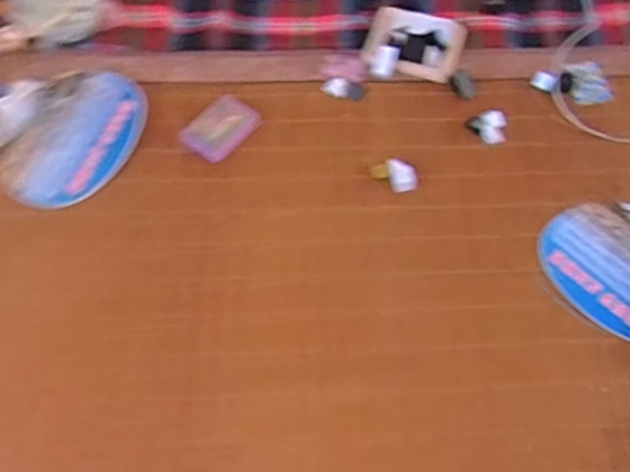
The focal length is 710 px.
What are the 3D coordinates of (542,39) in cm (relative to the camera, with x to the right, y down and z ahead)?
(38.8, -33.5, 117.1)

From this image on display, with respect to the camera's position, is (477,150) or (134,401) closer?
(134,401)

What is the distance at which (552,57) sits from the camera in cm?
114.8

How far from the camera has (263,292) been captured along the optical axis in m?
0.96

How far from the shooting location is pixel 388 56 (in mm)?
1147

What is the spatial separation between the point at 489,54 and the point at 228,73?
44.5cm

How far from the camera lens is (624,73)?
1113 mm

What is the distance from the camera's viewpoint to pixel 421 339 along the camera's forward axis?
0.91m

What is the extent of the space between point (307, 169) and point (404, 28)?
0.32 m

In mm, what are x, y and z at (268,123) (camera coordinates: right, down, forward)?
(-71, -176, 1110)

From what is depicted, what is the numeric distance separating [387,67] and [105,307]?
0.57 meters

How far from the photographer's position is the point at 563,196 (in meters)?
1.02

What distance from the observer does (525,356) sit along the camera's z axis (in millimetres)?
894

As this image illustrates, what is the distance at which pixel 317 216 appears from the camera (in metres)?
1.02

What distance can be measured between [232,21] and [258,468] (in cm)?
73.7

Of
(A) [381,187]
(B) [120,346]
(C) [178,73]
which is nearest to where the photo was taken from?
(B) [120,346]

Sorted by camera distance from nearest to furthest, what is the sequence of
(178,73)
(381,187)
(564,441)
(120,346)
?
(564,441) < (120,346) < (381,187) < (178,73)

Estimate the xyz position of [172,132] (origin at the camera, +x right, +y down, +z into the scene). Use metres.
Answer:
(-0.216, -0.160, 1.109)

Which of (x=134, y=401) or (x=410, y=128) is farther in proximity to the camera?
(x=410, y=128)

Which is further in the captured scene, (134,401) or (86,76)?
(86,76)

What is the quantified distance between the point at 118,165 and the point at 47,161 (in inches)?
4.10

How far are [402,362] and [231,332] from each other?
0.739 ft

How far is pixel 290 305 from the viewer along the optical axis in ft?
3.11
